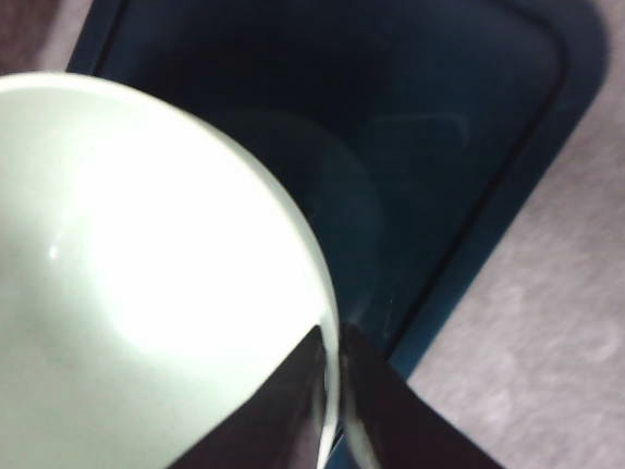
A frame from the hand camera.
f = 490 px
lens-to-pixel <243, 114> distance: 17.1 centimeters
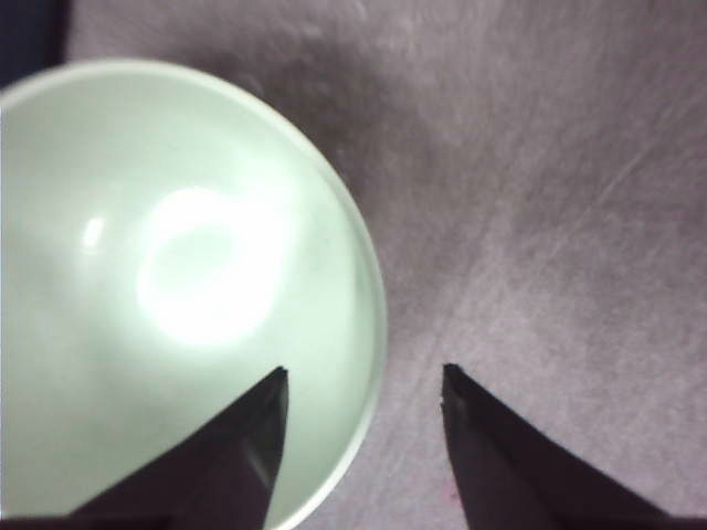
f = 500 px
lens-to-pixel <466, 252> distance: 17.6 centimeters
